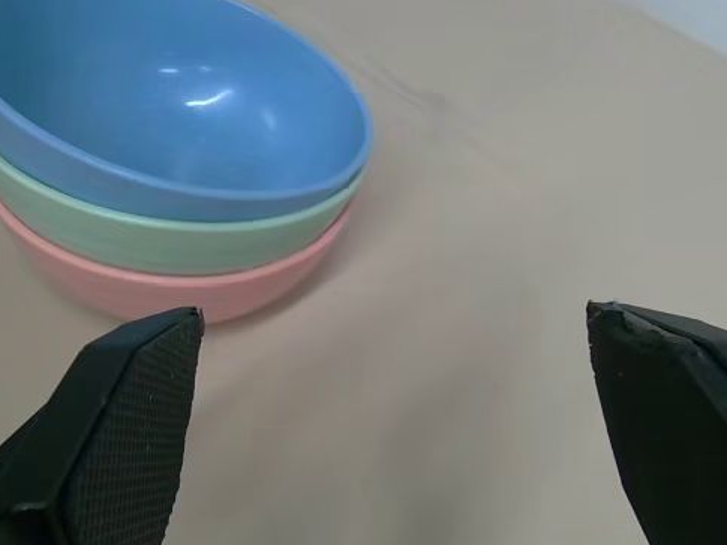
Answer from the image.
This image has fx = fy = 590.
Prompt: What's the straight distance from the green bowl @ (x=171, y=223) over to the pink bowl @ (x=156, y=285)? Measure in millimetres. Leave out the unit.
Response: 25

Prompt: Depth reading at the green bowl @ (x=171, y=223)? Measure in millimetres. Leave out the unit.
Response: 170

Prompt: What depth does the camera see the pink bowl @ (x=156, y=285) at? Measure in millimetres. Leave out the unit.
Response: 185

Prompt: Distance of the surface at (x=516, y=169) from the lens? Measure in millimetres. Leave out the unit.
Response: 362

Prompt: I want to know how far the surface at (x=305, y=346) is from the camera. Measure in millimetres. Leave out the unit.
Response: 238

